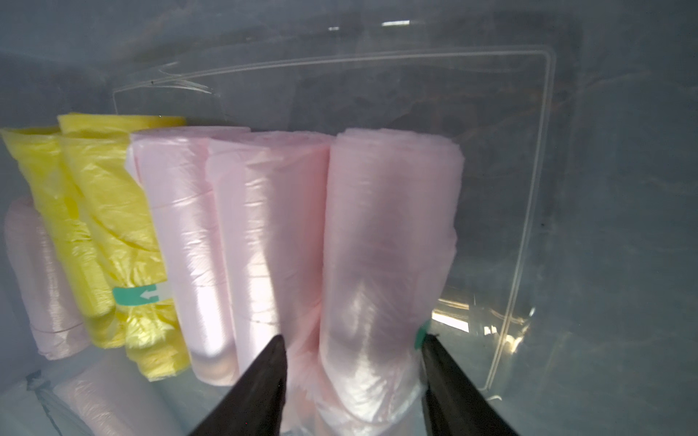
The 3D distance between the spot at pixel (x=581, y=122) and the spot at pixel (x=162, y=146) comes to 15 cm.
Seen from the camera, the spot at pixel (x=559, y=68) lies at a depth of 8 cm.
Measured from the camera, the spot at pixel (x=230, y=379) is 12 cm away.
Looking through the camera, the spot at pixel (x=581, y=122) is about 8 cm away.
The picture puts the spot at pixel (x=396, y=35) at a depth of 9 cm.
